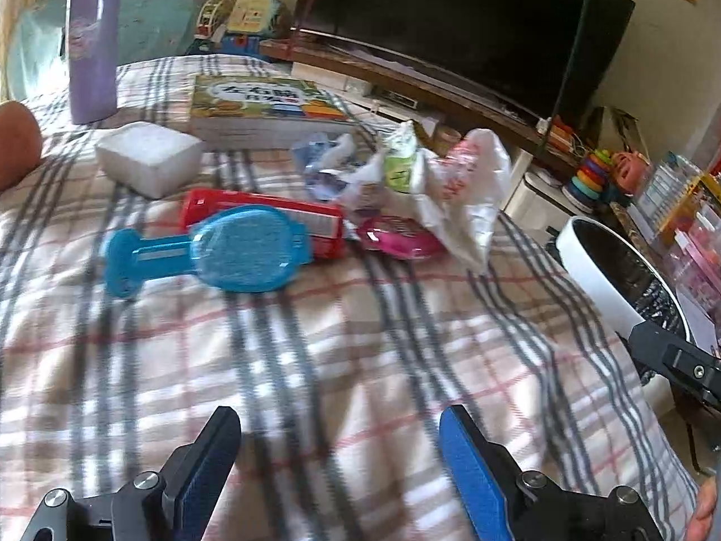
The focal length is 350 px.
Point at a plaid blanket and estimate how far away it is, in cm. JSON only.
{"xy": [313, 363], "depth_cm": 14.8}
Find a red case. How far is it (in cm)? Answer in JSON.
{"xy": [249, 200], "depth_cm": 17.7}
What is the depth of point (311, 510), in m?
0.114
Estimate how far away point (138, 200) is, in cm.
19.6
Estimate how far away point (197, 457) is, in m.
0.083
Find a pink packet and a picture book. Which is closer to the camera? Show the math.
Pink packet: pixel (397, 240), depth ≈ 19.7 cm
Picture book: pixel (268, 105), depth ≈ 28.6 cm
Comparison: 19.7 < 28.6
Answer: pink packet
